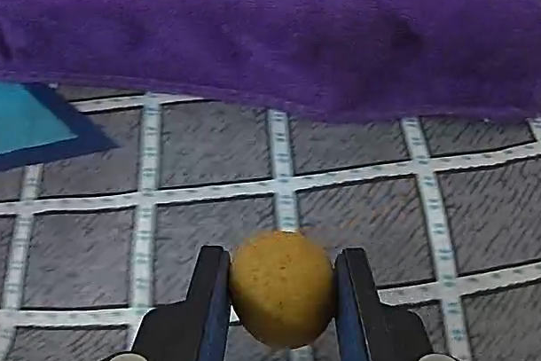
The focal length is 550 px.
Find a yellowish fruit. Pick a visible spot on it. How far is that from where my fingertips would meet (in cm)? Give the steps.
Where the fingertips would meet: pixel (287, 275), depth ≈ 12.9 cm
Yellowish fruit: pixel (283, 283), depth ≈ 10.4 cm
Forward = object depth − fingertip depth = 10.4 − 12.9 = -2.5 cm
Right of the fingertips ≈ -0.1 cm
Down from the fingertips ≈ -0.6 cm
Total distance = √(forward² + right² + down²) = √((-2.5)² + (-0.1)² + (-0.6)²) = 2.6 cm
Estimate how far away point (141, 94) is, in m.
0.189
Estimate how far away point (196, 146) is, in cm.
17.5
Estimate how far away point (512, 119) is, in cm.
16.7
